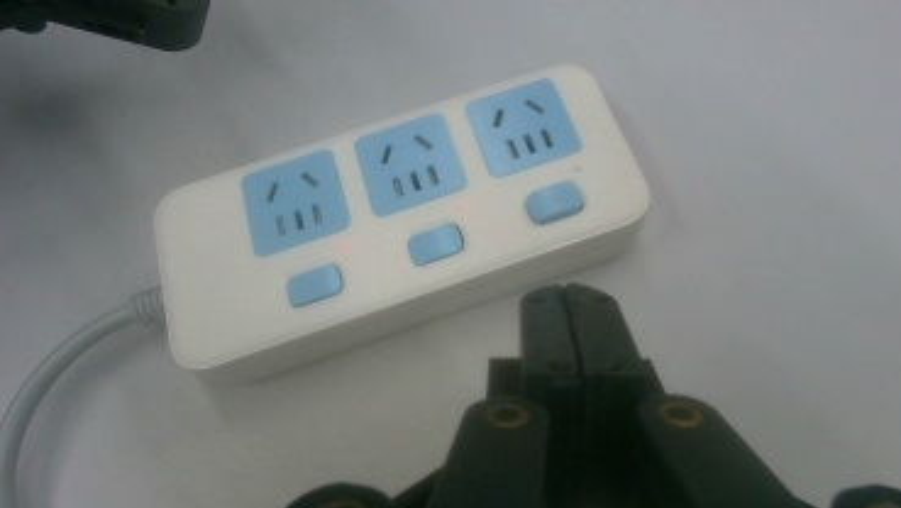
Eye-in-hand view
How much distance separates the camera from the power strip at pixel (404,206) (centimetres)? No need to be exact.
18
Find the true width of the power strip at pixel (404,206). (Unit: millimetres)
73
